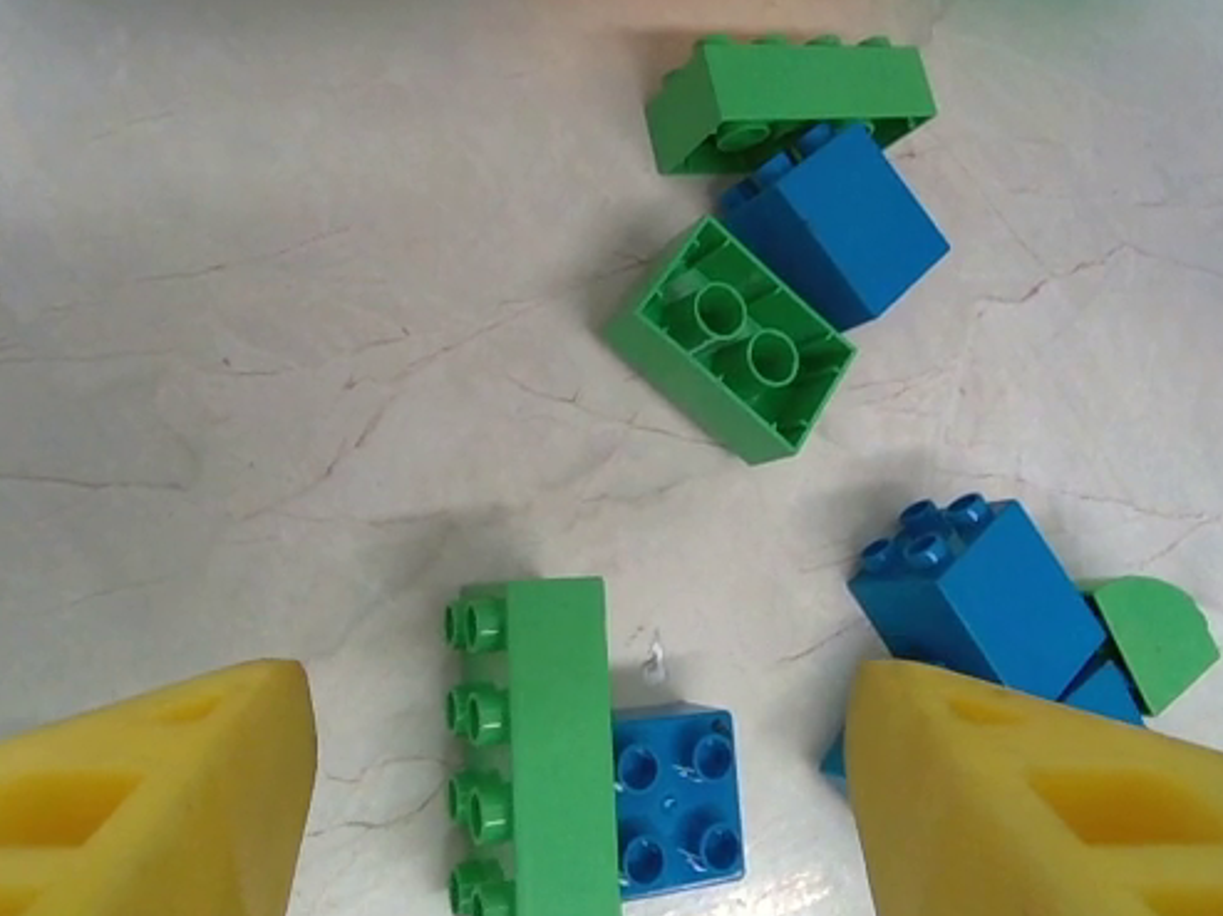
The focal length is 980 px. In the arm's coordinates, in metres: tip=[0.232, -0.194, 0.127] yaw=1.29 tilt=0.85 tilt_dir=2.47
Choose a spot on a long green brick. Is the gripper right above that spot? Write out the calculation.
Long green brick: at (539, 740)
Spot straight below the gripper: (357, 687)
Error right in the picture ≈ 0.025 m
Error up in the picture ≈ -0.008 m
Picture right, in the arm's axes = (cos(yaw), sin(yaw)) = (cos(1.29), sin(1.29)) = (0.277, 0.961)
Picture up, in the arm's axes = (-sin(yaw), cos(yaw)) = (-0.961, 0.277)
Move = error right × picture right + error up × picture up = 0.025 × (0.277, 0.961) + (-0.008) × (-0.961, 0.277) = (0.015, 0.022) m
Target = tip + move = (0.232, -0.194) + (0.015, 0.022) = (0.247, -0.172) m
Distance to move = √(0.015² + 0.022²) = 0.027 m
Lined up (within 0.02 m)? 0.027 ≥ 0.02, so no
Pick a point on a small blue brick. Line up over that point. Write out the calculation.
Small blue brick: at (675, 803)
Spot straight below the gripper: (357, 687)
Error right in the picture ≈ 0.058 m
Error up in the picture ≈ -0.022 m
Picture right, in the arm's axes = (cos(yaw), sin(yaw)) = (cos(1.29), sin(1.29)) = (0.277, 0.961)
Picture up, in the arm's axes = (-sin(yaw), cos(yaw)) = (-0.961, 0.277)
Move = error right × picture right + error up × picture up = 0.058 × (0.277, 0.961) + (-0.022) × (-0.961, 0.277) = (0.037, 0.050) m
Target = tip + move = (0.232, -0.194) + (0.037, 0.050) = (0.269, -0.144) m
Distance to move = √(0.037² + 0.050²) = 0.062 m
Lined up to begin with (within 0.02 m)? 0.062 ≥ 0.02, so no
